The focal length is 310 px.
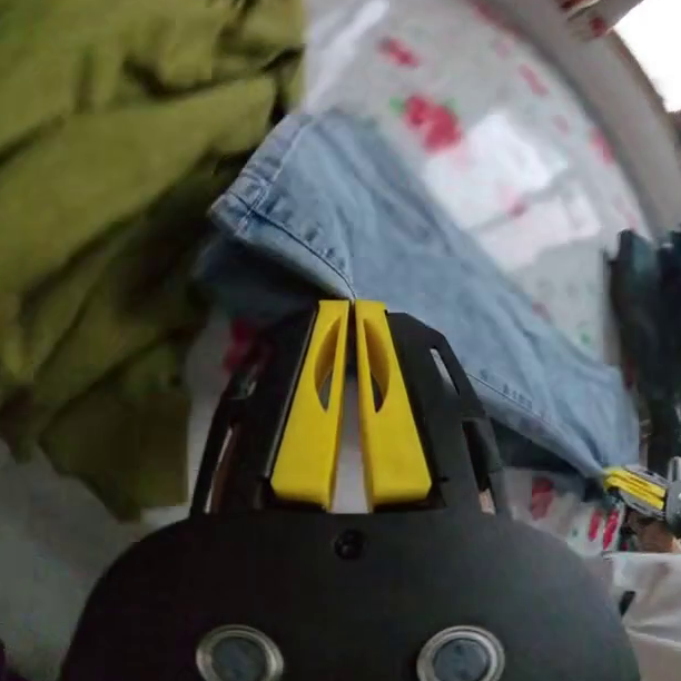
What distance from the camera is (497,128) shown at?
0.529 m

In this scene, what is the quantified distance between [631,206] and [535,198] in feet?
4.112

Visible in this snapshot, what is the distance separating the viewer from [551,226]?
0.545 meters

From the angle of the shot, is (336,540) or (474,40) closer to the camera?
(336,540)

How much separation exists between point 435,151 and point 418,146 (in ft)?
0.113

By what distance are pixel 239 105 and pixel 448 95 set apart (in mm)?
501

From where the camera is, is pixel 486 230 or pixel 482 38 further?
pixel 482 38

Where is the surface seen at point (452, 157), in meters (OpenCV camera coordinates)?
(0.180, -0.291, 0.430)

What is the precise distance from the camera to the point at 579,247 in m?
0.600

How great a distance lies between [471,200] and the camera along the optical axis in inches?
16.81

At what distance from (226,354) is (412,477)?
0.220 metres

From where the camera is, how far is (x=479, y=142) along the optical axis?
477mm

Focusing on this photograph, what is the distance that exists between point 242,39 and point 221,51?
0.027 meters

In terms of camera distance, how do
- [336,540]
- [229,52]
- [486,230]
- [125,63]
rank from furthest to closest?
1. [486,230]
2. [229,52]
3. [125,63]
4. [336,540]

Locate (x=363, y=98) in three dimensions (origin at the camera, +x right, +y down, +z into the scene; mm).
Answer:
(30, -348, 368)

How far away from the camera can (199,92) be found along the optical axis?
0.195 metres

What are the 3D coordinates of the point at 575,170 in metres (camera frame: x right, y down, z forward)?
(0.745, -0.514, 0.720)

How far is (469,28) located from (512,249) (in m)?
0.908

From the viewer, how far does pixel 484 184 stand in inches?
17.87

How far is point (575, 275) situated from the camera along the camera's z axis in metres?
0.561

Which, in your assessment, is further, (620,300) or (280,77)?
(620,300)

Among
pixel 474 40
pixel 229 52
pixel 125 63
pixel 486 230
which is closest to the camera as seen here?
pixel 125 63

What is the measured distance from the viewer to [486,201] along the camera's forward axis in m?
0.447
